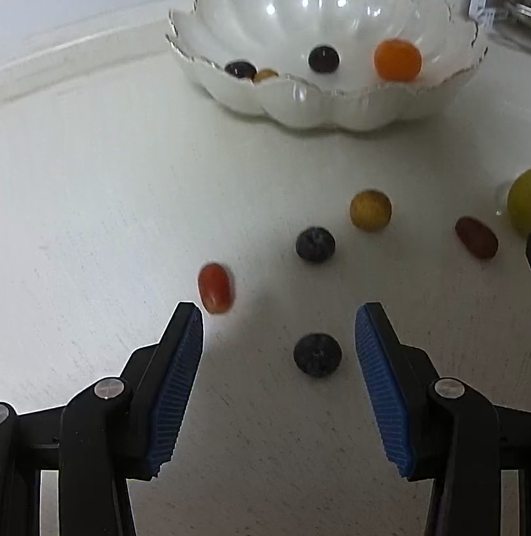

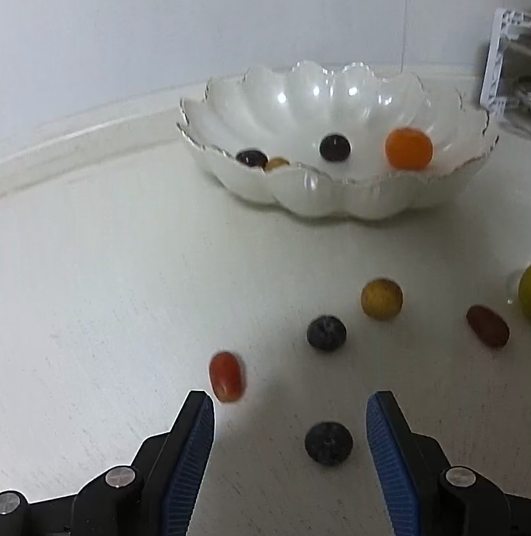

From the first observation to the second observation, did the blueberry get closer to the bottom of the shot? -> Yes.
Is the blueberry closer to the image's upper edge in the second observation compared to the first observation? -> No.
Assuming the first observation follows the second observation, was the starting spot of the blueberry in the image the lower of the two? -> Yes.
